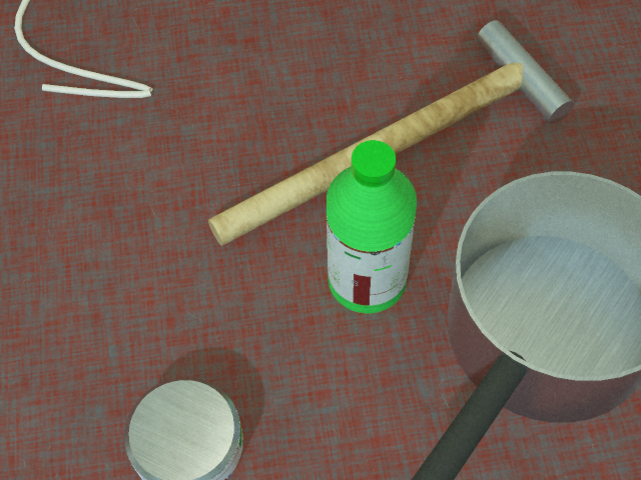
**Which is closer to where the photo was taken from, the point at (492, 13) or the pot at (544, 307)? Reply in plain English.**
That would be the pot at (544, 307).

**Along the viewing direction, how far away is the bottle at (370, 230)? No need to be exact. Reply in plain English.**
About 70 centimetres from the camera.

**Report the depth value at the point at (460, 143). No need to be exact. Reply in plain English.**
Somewhere near 89 centimetres.

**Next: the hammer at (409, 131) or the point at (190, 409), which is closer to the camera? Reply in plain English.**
Looks like the point at (190, 409).

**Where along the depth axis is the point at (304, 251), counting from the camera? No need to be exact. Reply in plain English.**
Roughly 84 centimetres.

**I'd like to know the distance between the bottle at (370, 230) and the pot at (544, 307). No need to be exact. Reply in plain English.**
Approximately 19 centimetres.

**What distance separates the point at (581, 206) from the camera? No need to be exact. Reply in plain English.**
It's about 80 centimetres away.

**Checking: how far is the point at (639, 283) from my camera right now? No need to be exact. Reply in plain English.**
81 centimetres or so.

